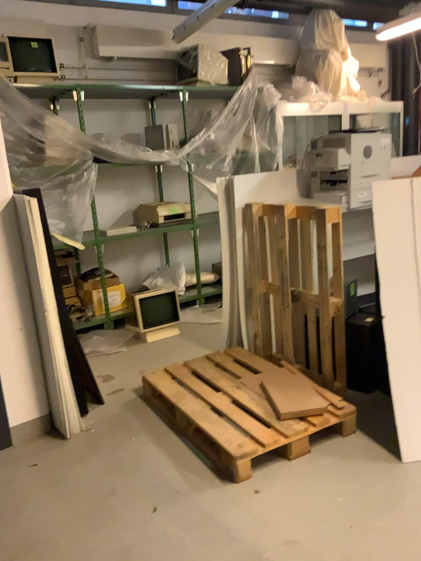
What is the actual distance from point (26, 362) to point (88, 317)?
5.72 feet

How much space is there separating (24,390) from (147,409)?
75 centimetres

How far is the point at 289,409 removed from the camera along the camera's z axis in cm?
274

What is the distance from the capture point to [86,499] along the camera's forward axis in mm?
2388

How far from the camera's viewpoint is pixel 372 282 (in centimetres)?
385

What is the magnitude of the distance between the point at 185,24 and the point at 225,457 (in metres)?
3.95

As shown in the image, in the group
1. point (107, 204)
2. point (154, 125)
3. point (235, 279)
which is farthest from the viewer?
point (154, 125)

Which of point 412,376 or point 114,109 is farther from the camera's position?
point 114,109

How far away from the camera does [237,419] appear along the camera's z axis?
2712 millimetres

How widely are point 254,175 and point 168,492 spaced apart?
226 centimetres

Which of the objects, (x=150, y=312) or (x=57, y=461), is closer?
(x=57, y=461)

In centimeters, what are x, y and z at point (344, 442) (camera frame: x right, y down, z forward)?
(71, 87, 267)

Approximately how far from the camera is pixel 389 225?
2512 mm

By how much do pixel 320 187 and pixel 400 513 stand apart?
2203mm

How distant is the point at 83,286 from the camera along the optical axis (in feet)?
15.6

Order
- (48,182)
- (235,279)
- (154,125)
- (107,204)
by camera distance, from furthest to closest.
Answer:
(154,125), (107,204), (48,182), (235,279)

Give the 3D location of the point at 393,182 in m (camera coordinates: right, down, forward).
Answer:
(0.91, -0.49, 2.50)

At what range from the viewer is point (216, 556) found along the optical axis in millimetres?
1962

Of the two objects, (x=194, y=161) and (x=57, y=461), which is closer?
(x=57, y=461)

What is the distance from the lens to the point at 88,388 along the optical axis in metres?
3.36

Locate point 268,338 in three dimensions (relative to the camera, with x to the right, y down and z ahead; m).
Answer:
(0.42, 0.42, 3.62)

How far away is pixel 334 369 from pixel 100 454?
58.1 inches

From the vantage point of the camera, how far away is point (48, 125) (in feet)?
13.3
